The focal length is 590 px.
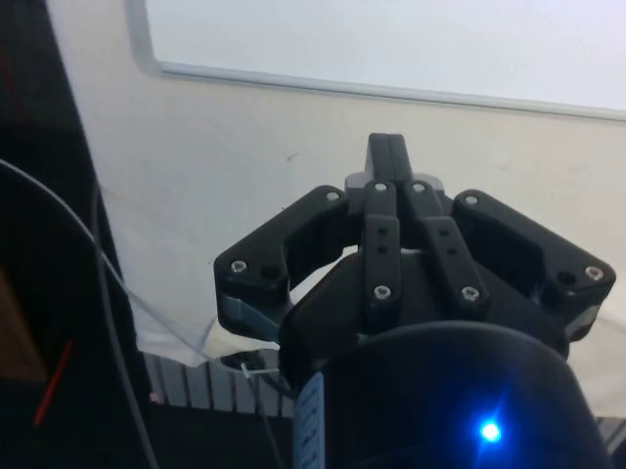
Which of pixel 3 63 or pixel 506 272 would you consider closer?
pixel 506 272

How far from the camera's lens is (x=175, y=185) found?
2.297 feet

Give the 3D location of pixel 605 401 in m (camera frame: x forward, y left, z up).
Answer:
(0.932, -0.452, -0.243)

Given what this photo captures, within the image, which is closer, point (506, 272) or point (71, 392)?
point (506, 272)

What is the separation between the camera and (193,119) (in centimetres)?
63.2

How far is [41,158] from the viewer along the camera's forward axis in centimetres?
146.0

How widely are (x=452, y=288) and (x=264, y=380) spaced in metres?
0.848

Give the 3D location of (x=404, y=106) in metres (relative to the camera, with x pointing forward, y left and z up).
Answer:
(0.598, -0.090, 0.140)

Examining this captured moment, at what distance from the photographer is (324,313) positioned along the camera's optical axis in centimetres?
13.9

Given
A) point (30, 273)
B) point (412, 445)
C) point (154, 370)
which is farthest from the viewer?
point (30, 273)

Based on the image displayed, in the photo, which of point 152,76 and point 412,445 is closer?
point 412,445

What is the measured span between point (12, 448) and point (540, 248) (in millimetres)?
1108

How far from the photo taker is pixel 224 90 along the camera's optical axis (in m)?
0.604

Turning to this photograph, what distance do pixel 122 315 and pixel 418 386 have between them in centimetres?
88.9

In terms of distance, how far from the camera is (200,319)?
0.878 meters

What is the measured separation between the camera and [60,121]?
137.5 centimetres

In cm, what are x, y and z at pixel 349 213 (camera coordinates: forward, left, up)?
(18.5, -1.1, 1.0)

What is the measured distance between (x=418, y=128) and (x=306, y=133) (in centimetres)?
11.7

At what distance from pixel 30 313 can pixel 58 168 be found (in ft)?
1.546

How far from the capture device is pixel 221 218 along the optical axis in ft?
2.397

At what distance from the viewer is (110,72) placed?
602 millimetres

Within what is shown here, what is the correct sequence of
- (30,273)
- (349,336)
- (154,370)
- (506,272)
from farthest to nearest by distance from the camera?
(30,273) > (154,370) > (506,272) > (349,336)

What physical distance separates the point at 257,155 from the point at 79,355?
66.9 cm
